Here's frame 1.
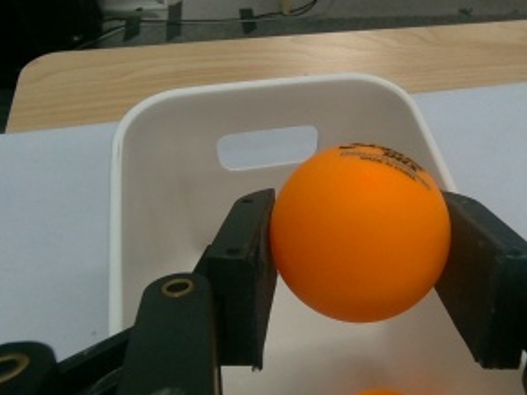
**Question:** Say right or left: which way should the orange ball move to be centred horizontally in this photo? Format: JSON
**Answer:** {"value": "left"}

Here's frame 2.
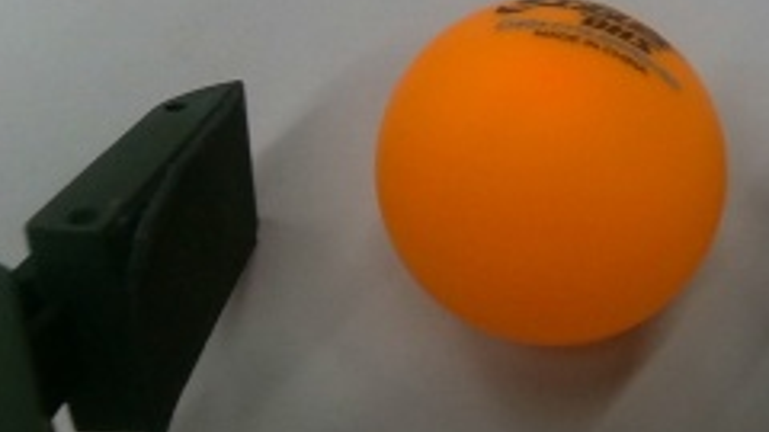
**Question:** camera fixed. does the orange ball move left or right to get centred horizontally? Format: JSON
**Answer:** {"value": "left"}

